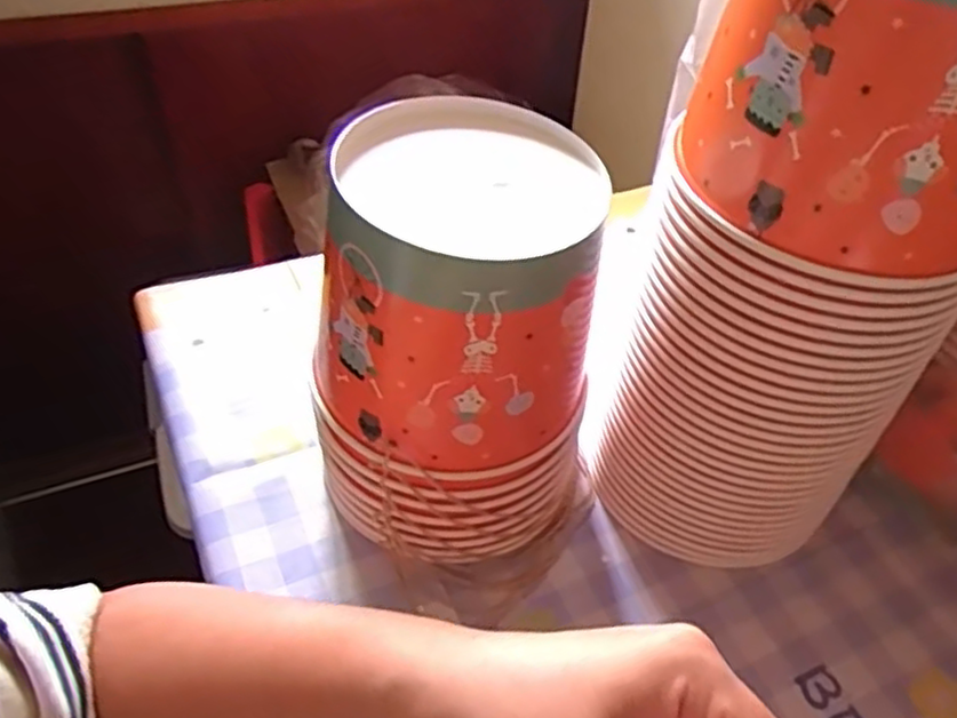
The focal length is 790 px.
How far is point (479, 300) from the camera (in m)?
0.370
